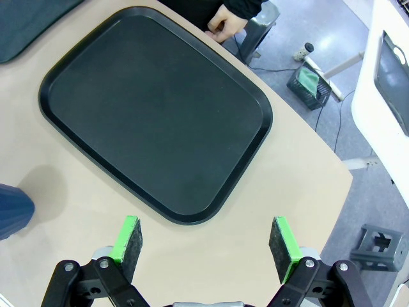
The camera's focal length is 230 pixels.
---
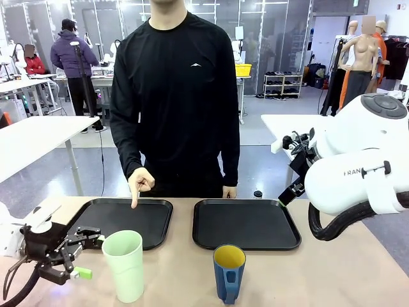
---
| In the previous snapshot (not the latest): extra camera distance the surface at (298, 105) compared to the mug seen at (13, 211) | 1299 mm |
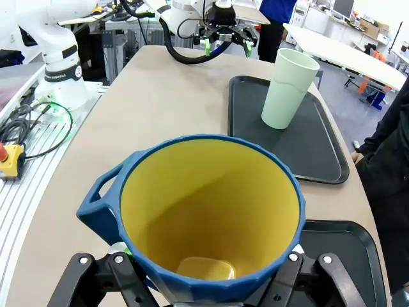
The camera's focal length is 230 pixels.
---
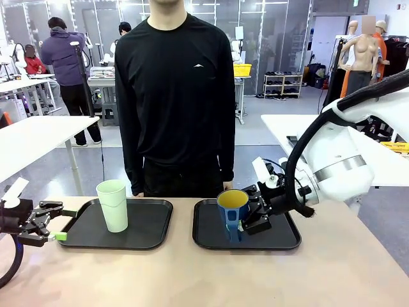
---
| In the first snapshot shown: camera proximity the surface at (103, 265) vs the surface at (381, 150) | the surface at (103, 265) |
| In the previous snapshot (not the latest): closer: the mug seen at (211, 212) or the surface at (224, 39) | the mug seen at (211, 212) |
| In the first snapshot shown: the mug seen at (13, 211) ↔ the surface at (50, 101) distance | 179 mm |
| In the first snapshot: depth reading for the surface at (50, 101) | 296 mm |
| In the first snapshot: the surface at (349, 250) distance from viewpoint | 1497 mm |
